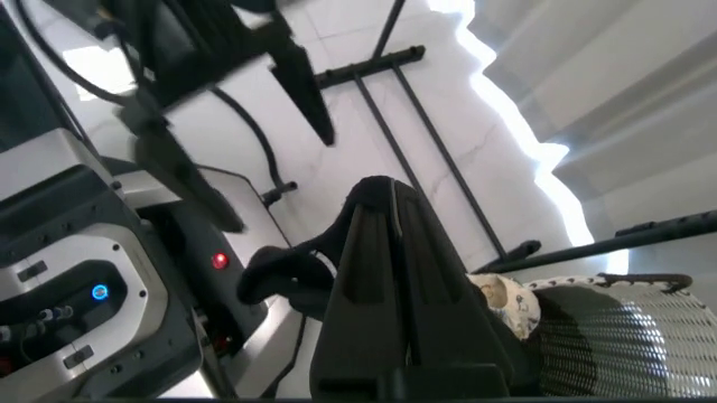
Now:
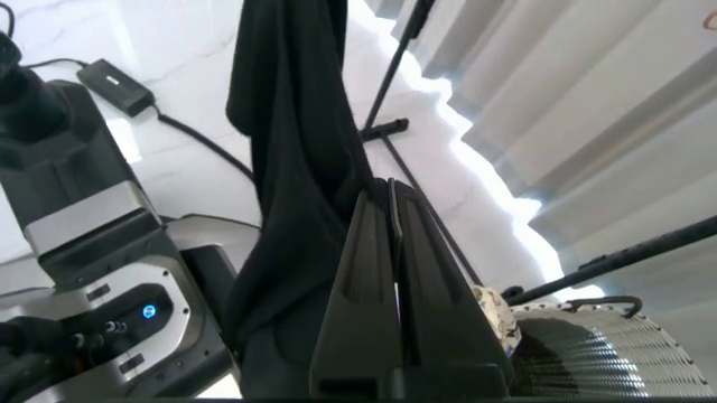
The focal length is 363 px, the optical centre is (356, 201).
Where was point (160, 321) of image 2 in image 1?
[113, 305]
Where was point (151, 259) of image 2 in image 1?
[99, 229]
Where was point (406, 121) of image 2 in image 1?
[422, 49]
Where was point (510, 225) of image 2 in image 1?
[532, 172]
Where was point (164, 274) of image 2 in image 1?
[114, 249]
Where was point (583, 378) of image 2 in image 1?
[598, 343]
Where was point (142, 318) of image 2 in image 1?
[92, 300]
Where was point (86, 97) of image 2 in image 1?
out of view
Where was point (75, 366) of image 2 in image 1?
[3, 366]
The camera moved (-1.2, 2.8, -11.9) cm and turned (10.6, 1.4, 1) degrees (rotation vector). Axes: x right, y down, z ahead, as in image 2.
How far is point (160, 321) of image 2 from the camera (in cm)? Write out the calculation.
Match in image 1: (113, 305)
Lens distortion: small
Corrected for the turn = (113, 305) rotated by (-10.6, -1.4, -1) degrees = (83, 390)
Disparity in x = 83 - 160 = -77 px
Pixels from centre = 83 - 356 = -273 px
Depth = (focal length · move right - pixels from centre · move ahead) / disparity = (363 · (-1.2) - (-273) · (-11.9)) / (-77) = (-435.6 - 3248.7) / (-77) = -3684.3 / (-77) = 47.8 cm
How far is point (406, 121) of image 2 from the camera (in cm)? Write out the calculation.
Match in image 1: (422, 49)
Lens distortion: small
Corrected for the turn = (422, 49) rotated by (-10.6, -1.4, -1) degrees = (407, 123)
Disparity in y = 123 - 121 = 2 px, too small to triangulate
Depth ≈ 136.0 cm
